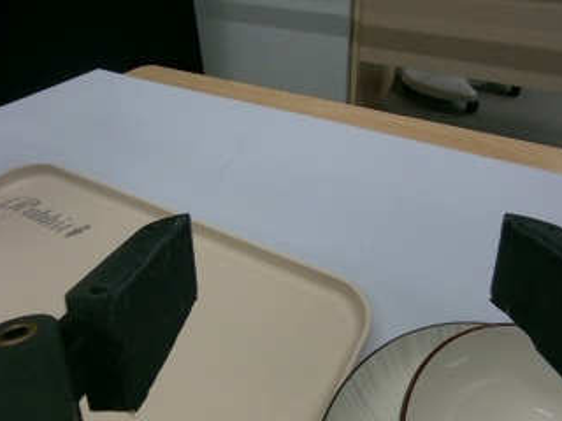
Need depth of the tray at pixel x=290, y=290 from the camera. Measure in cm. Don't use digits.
twenty-seven centimetres
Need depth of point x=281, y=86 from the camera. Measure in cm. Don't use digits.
one hundred sixty centimetres
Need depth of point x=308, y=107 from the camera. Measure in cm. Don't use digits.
fifty-four centimetres
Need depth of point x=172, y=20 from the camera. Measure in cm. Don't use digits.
one hundred forty-two centimetres
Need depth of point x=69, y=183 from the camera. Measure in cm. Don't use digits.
thirty-nine centimetres
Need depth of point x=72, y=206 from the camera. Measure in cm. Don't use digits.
thirty-six centimetres
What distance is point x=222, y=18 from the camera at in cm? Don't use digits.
one hundred fifty-four centimetres
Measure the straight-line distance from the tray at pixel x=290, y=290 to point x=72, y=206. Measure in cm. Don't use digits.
twenty-two centimetres
